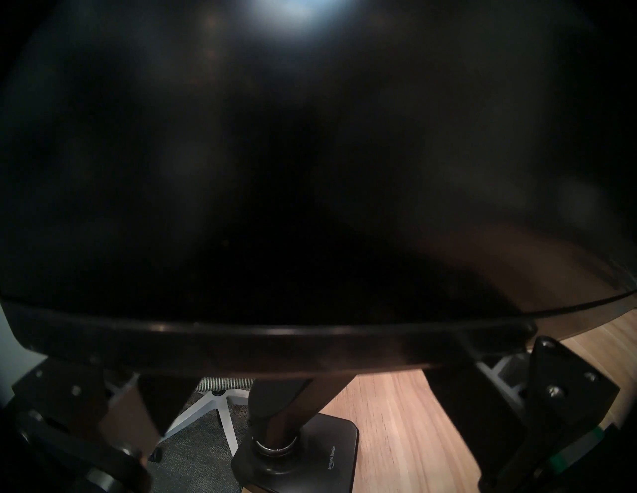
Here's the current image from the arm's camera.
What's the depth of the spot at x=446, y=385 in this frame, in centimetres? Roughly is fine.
7 centimetres
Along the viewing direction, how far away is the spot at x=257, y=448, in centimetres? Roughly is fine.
18 centimetres
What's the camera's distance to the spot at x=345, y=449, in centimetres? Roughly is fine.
20 centimetres
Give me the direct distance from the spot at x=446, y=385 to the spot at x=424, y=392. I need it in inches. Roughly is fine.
11 inches
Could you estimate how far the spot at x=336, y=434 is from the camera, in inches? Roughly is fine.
8 inches
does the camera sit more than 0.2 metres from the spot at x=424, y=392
yes
